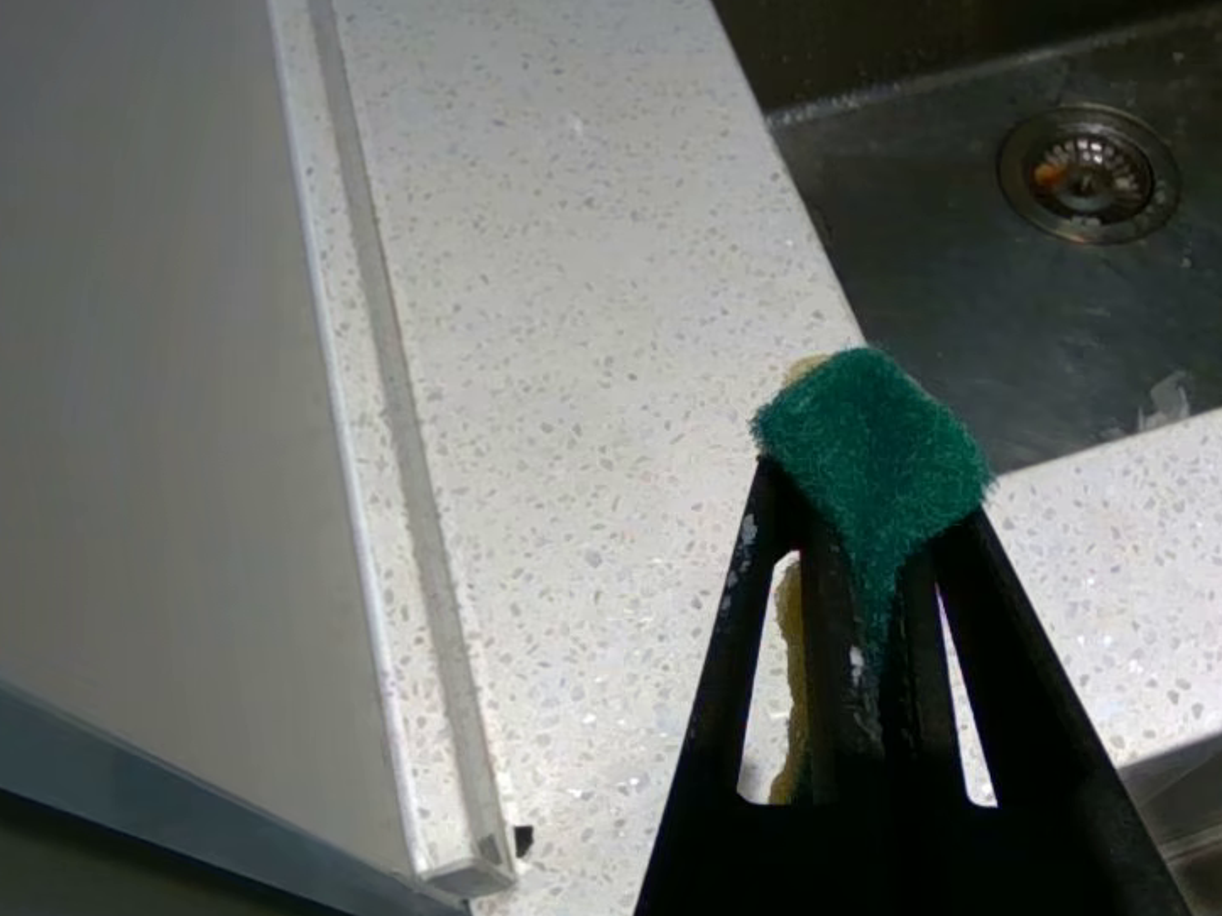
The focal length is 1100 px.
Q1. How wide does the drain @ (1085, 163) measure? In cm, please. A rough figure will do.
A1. 12

